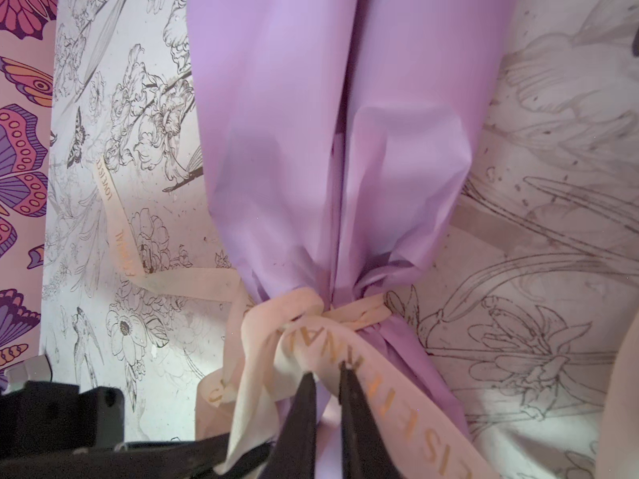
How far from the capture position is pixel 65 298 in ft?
1.373

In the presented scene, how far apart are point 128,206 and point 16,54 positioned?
1.524 ft

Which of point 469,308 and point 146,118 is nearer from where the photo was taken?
point 469,308

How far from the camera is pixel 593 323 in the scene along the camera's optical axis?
98 millimetres

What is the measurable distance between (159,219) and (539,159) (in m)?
0.298

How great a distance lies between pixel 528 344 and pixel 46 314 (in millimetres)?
661

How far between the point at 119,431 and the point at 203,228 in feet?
0.443

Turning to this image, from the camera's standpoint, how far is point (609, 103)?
3.74 inches

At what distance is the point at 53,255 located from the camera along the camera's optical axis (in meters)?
0.457

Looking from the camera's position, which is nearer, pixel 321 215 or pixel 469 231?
pixel 321 215

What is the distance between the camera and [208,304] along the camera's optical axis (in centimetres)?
22.6

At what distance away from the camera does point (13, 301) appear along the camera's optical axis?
512 mm

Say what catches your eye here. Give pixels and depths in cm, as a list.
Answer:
- knot (302, 319): 9.5 cm

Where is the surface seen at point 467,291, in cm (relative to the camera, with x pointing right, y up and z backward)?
(6.7, -2.2, -12.1)

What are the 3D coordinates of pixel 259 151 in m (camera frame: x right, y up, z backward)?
(-0.022, 0.031, -0.101)

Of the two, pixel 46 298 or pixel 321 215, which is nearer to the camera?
pixel 321 215

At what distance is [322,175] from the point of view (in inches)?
3.69

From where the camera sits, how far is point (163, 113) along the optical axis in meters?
0.269
